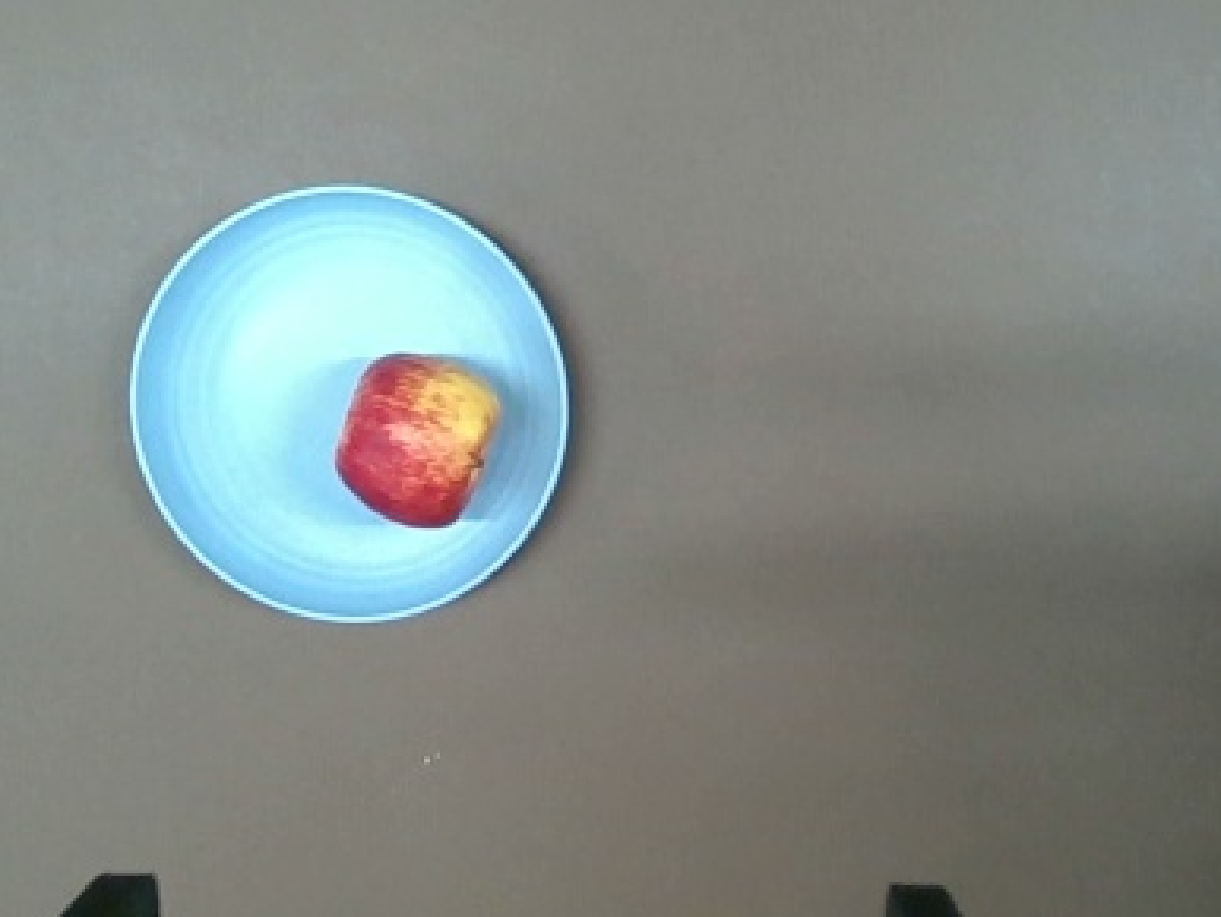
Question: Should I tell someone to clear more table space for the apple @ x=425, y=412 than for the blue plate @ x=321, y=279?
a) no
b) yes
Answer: a

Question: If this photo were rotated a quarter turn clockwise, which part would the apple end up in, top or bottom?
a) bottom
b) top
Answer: b

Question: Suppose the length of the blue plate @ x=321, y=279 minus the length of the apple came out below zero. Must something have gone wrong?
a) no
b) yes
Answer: b

